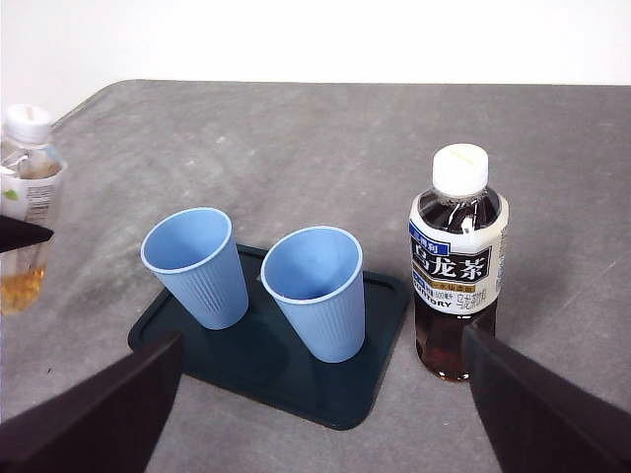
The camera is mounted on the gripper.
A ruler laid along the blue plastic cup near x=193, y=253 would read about 118 mm.
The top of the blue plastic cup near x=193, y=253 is 108 mm above the table.
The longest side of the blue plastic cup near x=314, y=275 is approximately 116 mm.
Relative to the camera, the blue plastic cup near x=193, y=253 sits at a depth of 447 mm.
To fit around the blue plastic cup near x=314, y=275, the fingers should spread 72 mm.
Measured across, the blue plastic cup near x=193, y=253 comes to 73 mm.
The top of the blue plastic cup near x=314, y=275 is 108 mm above the table.
